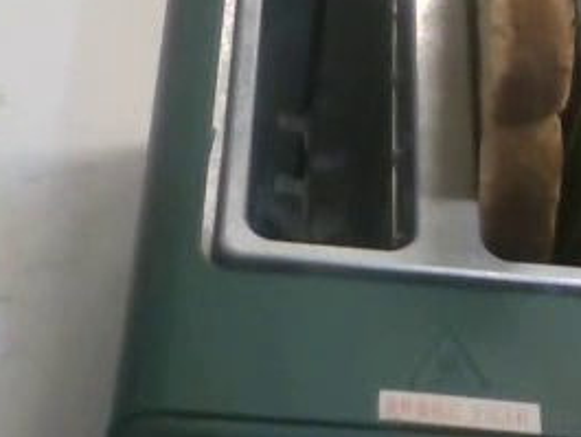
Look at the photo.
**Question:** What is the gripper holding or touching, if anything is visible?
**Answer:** Nothing visible

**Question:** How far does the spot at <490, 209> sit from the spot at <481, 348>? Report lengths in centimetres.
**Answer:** I get 3 centimetres.

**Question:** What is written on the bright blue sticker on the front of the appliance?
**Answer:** The sticker isn't bright blue; it is whitish with reddish print that is too blurry to read.

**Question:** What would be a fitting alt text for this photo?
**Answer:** Green toaster with bread in one slot

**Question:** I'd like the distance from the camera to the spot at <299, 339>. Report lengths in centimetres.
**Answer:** The spot at <299, 339> sits about 25 centimetres away.

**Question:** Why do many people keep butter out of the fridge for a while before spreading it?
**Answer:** Butter softens at room temperature, which makes it easier to spread.

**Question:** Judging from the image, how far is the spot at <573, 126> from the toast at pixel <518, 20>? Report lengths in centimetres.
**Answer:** Roughly 7 centimetres.

